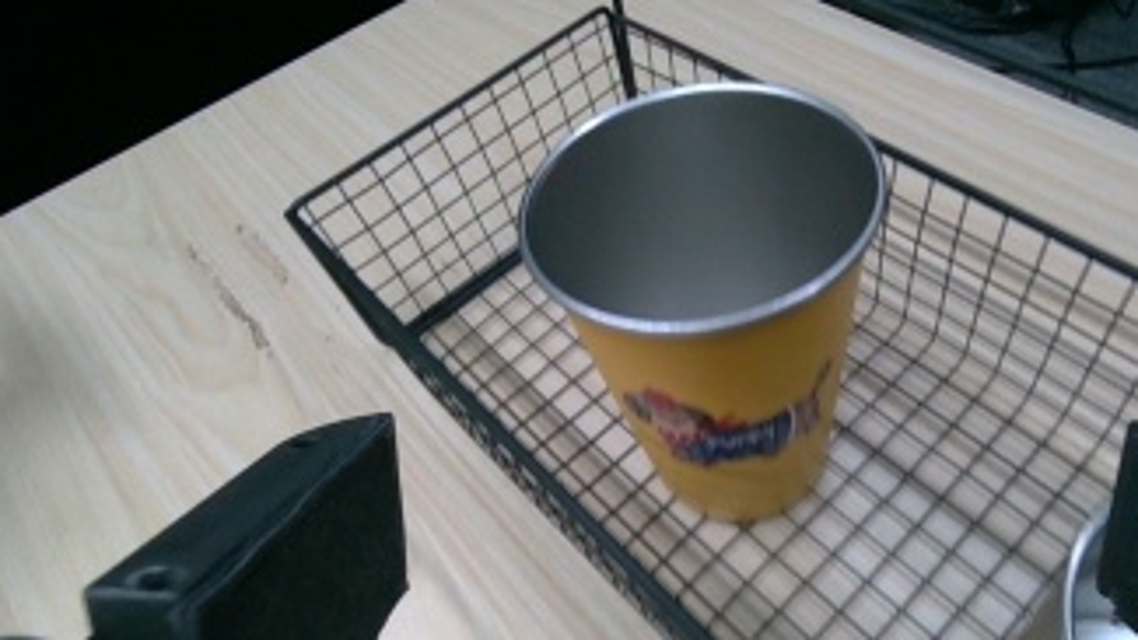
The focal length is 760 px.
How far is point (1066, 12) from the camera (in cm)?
141.5
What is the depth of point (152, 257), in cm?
36.7
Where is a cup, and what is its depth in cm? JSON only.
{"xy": [705, 201], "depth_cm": 22.2}
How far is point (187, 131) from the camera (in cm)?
42.7
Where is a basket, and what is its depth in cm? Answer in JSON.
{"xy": [842, 606], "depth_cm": 22.9}
